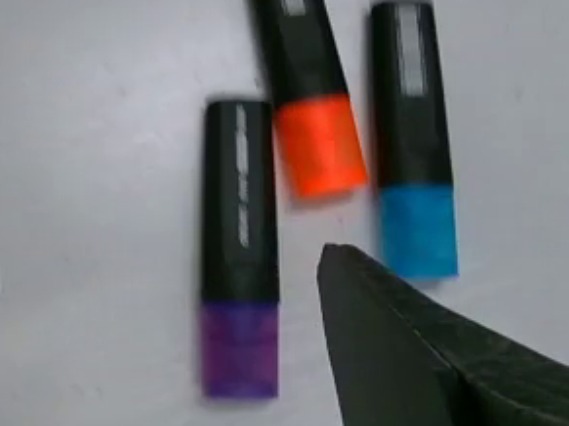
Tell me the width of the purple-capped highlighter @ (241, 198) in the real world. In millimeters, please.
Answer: 26 millimeters
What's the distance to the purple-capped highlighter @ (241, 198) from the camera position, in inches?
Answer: 10.4 inches
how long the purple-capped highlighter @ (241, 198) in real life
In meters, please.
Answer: 0.103 meters
